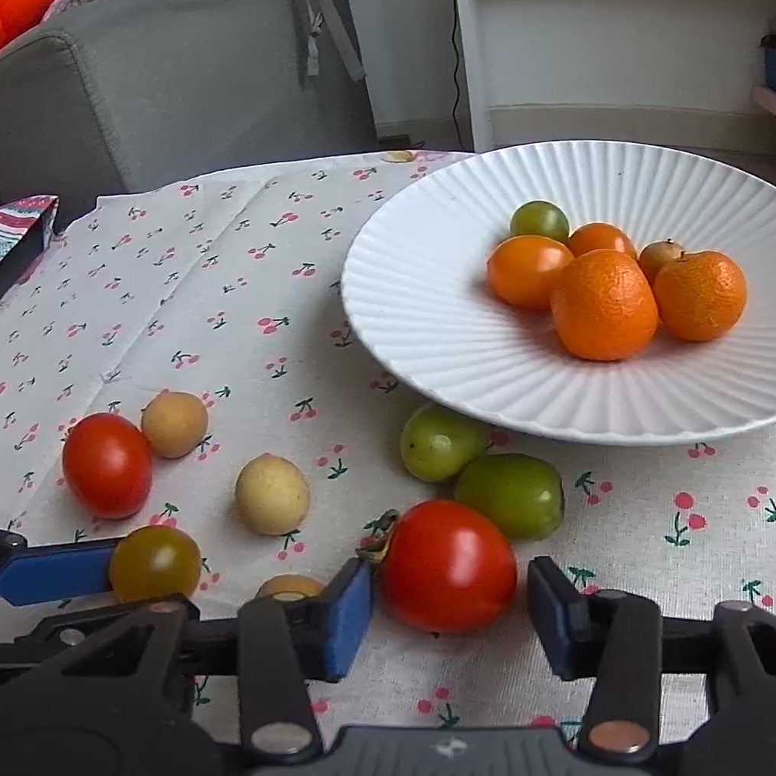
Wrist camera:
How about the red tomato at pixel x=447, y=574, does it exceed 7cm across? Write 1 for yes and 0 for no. 0
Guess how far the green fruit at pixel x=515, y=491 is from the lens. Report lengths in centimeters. 16.5cm
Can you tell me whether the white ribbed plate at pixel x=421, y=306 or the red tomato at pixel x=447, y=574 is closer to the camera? the red tomato
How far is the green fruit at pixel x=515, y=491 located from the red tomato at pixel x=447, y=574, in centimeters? 4.3cm
